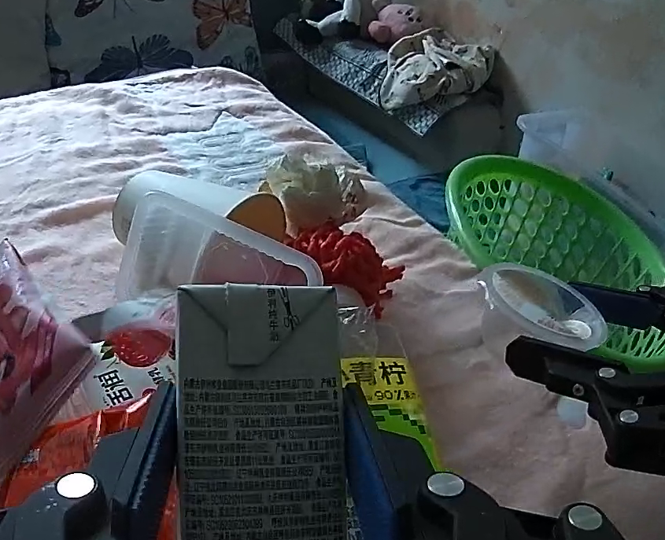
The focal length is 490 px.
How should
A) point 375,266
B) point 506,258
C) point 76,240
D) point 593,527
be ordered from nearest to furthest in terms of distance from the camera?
point 593,527
point 375,266
point 76,240
point 506,258

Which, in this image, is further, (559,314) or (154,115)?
(154,115)

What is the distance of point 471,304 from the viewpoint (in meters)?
0.312

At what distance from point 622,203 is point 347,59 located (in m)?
0.831

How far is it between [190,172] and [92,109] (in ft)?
0.547

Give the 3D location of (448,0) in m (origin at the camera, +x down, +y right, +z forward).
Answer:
(-0.719, 0.337, 1.142)

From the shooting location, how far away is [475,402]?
0.254 metres

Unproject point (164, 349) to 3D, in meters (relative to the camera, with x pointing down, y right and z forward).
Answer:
(0.031, -0.063, 0.175)

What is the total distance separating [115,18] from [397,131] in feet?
2.381

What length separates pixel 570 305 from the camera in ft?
0.758

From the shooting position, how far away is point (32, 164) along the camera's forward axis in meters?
0.347

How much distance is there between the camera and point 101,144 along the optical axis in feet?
1.273

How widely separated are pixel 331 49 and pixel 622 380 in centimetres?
128.0

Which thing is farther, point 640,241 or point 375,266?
point 640,241

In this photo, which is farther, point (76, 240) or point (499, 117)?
point (499, 117)

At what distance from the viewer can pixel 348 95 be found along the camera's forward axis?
124.1 cm

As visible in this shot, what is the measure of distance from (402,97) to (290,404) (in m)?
1.047

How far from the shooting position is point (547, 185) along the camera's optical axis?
496mm

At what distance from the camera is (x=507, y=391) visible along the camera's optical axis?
26.3 centimetres

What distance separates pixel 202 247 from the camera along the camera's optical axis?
19.3 centimetres

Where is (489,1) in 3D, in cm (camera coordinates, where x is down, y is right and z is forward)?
(-66.9, 42.2, 104.7)

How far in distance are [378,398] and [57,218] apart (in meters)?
0.256

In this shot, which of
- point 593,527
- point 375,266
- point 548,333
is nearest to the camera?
point 593,527
